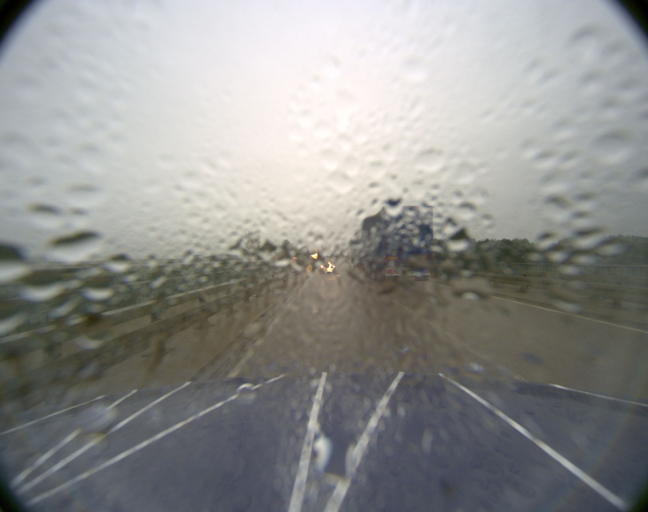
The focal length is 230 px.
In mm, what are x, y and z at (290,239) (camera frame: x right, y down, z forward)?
(-8565, -4600, 55694)

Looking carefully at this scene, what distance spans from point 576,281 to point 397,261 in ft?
17.7

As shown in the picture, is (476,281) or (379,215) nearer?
(476,281)

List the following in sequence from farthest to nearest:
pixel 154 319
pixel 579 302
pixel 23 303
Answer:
pixel 579 302
pixel 23 303
pixel 154 319

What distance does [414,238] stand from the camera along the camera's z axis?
1017cm

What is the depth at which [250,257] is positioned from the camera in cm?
3475

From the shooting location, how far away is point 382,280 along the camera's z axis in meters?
12.5

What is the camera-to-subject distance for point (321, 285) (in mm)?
13792

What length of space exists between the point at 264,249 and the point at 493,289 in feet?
97.5

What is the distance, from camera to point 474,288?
10.2 m

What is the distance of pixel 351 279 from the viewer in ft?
56.2

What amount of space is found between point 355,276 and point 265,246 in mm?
19705

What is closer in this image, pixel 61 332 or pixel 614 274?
pixel 61 332

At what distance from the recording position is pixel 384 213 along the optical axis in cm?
1118

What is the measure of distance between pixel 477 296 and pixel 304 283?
9612 mm

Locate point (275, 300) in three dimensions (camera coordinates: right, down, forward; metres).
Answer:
(-1.88, 1.61, 8.68)

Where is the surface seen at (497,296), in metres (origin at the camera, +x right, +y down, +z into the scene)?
(6.33, 1.39, 8.34)

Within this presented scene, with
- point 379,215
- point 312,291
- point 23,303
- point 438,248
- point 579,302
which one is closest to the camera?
point 23,303

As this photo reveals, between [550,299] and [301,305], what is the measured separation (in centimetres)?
842

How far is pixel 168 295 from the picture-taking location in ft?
24.5

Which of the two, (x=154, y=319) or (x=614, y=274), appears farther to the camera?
(x=614, y=274)

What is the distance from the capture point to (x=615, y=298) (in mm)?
5484

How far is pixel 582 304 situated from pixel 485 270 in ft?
16.2
